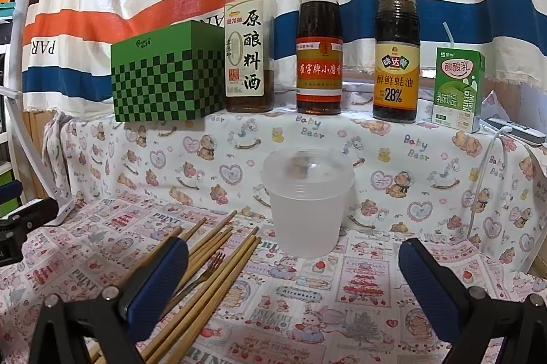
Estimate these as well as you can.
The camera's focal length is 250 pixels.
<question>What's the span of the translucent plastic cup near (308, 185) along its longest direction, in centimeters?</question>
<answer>13 centimeters</answer>
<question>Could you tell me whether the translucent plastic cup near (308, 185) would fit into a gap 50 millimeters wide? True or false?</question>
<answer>False</answer>
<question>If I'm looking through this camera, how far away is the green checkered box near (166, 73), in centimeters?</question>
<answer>28 centimeters</answer>
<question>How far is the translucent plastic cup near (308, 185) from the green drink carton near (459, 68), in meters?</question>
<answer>0.25 meters</answer>
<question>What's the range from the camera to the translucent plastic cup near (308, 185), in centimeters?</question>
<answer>22 centimeters</answer>
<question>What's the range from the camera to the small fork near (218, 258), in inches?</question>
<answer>10 inches</answer>
